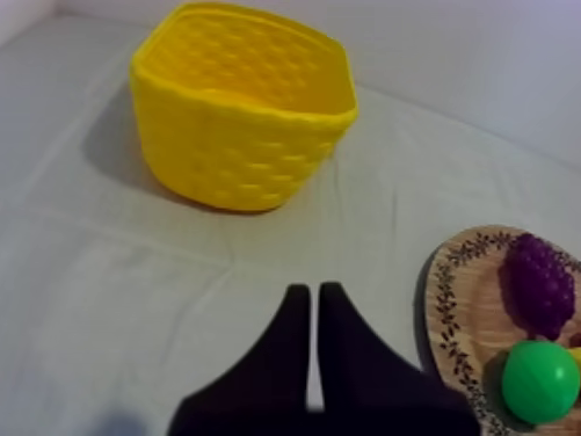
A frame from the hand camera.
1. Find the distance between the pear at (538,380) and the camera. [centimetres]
29.1 cm.
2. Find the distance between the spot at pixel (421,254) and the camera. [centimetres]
43.7 cm.
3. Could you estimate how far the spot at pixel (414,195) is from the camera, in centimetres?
50.5 cm.
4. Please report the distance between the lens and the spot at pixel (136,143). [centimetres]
43.7 cm.
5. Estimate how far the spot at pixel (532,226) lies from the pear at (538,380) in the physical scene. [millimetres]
290 mm.
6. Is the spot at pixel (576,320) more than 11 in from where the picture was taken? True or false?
True.
